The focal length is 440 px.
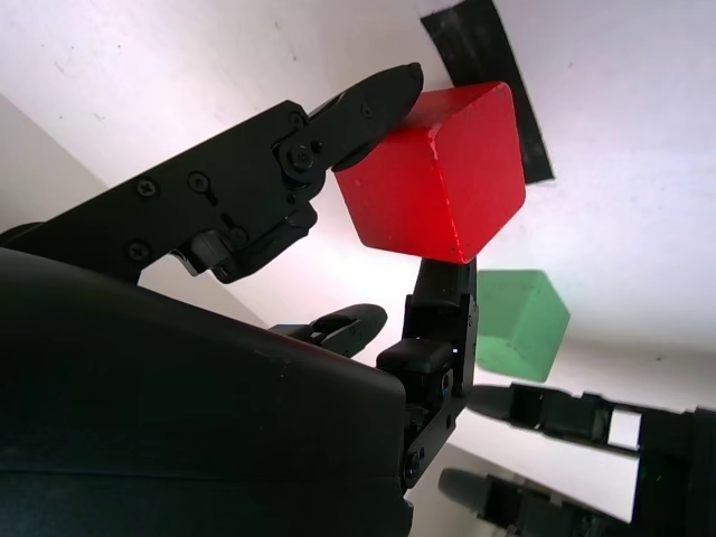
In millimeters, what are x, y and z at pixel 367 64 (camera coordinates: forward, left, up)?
(196, 0, 92)

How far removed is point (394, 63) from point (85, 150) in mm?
494

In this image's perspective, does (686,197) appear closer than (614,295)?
Yes

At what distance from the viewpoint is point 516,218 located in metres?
0.230

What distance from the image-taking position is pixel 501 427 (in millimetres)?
582

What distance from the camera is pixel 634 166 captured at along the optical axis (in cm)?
17.0

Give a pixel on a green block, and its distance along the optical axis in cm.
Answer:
(514, 326), 24.3 cm

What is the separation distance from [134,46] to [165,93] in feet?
0.118

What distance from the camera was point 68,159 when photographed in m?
0.586

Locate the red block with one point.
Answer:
[443,185]

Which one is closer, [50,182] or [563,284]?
[563,284]

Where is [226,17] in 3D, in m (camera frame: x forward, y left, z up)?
(0.217, 0.070, 0.126)

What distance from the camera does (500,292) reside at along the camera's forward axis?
0.263 metres

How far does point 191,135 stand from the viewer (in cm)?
34.6

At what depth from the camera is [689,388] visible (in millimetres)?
275

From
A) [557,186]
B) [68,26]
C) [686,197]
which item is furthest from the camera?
[68,26]

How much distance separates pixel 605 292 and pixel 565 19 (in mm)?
154

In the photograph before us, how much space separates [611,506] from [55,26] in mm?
809

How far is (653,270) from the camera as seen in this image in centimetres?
21.0
